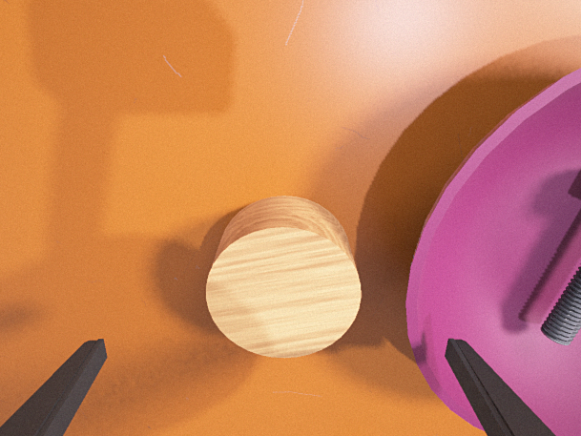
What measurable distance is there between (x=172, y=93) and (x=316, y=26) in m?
0.047

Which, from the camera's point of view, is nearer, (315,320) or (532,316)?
(315,320)

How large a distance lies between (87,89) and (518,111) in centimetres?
11.8

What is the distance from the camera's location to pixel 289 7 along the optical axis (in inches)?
4.52

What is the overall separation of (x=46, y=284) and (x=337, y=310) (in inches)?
4.24

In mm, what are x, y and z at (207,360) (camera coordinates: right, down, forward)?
(-34, 58, 165)

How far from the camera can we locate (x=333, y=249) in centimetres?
11.6

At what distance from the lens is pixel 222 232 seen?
14.3 centimetres

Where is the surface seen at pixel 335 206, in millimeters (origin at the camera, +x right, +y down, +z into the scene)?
(15, -4, 139)

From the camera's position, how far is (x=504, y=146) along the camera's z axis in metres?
0.116

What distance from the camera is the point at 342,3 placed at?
0.114 meters

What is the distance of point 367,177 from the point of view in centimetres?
13.5

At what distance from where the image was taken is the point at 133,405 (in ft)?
0.575

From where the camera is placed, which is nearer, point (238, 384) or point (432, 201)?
point (432, 201)

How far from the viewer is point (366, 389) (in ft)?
0.563

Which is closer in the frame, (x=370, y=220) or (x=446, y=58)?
(x=446, y=58)

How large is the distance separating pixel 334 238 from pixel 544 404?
0.327 feet
